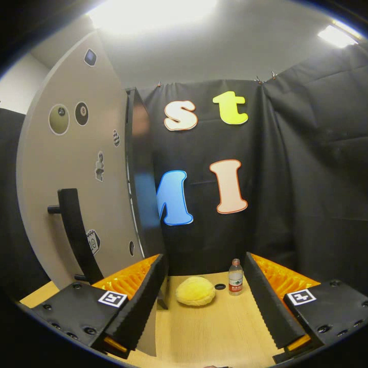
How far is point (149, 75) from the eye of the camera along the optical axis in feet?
3.197

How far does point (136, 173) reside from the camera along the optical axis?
49.3cm

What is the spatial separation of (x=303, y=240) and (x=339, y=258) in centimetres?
24.3

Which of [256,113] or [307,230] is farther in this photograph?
[256,113]

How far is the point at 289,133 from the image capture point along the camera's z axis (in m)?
0.742

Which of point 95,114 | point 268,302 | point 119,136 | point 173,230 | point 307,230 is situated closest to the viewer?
point 268,302

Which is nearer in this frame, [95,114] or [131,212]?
[95,114]

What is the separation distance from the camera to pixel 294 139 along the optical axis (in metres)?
0.713

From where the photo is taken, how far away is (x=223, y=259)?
83.6 centimetres

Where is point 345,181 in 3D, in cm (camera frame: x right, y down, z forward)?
(65.0, -2.4, 44.3)

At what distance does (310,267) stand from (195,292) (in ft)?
1.917

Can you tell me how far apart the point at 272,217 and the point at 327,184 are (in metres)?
0.362

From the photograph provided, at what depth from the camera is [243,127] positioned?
0.867 metres

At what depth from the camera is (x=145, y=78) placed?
0.973 meters

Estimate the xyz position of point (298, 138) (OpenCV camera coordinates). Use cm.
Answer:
(57.8, -28.4, 69.1)

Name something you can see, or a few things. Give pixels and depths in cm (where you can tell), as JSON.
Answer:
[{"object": "fluffy yellow shoe", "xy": [195, 291], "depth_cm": 53.2}, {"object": "black bar handle", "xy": [75, 235]}, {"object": "small water bottle", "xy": [235, 277]}, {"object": "wooden table", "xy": [213, 332]}, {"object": "shoe cabinet door", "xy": [80, 168]}]

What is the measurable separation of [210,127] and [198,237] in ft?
2.290

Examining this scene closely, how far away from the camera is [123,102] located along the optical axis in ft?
1.433
